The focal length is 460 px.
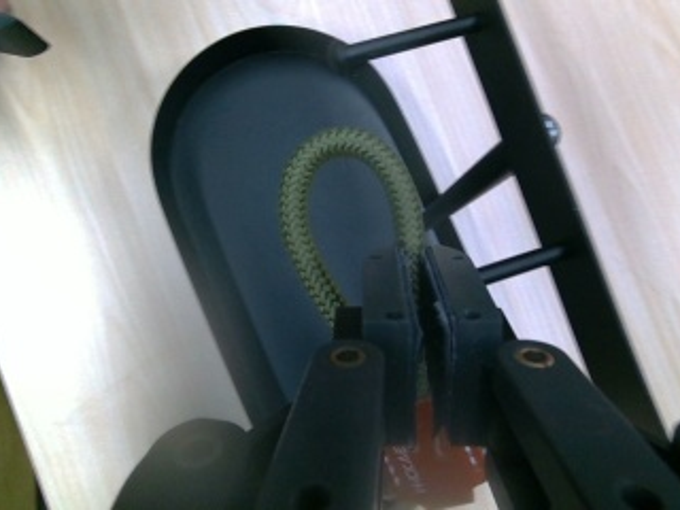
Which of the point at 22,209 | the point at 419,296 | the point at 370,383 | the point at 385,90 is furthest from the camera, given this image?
the point at 22,209

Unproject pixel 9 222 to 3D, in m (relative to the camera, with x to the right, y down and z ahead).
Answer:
(-0.207, -0.021, 0.303)

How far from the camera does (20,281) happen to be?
0.301 m

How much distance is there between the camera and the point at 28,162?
0.999 feet

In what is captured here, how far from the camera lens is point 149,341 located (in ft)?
0.978

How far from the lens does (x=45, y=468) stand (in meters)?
0.293

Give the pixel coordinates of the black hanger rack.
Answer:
[517, 181]

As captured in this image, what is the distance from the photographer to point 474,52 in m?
0.130

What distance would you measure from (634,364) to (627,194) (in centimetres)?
24.8

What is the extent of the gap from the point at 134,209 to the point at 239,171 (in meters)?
0.070

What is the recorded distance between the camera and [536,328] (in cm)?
30.0

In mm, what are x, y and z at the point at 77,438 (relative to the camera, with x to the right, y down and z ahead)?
(-161, 113, 294)

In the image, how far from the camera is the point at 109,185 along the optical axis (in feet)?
0.996

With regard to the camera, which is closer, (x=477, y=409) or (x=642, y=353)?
(x=477, y=409)

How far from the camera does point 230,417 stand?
294mm

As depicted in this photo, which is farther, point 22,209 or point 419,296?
point 22,209

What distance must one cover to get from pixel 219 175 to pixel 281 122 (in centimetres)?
5.3

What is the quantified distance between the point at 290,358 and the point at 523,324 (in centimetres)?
15.5
